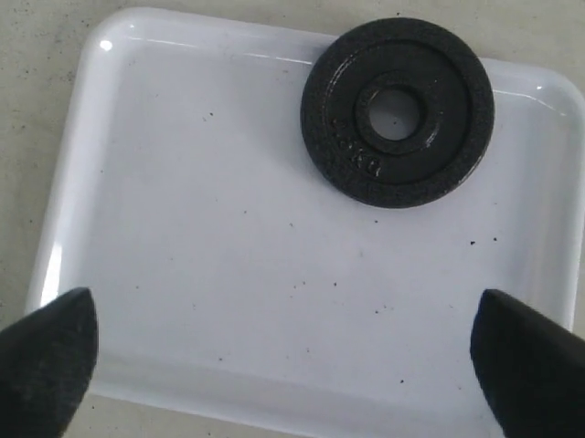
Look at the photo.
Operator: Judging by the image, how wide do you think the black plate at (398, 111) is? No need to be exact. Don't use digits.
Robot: eighty-nine millimetres
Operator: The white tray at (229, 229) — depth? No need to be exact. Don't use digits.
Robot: two hundred thirty millimetres
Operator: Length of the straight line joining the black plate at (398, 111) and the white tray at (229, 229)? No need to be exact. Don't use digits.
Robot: one hundred two millimetres
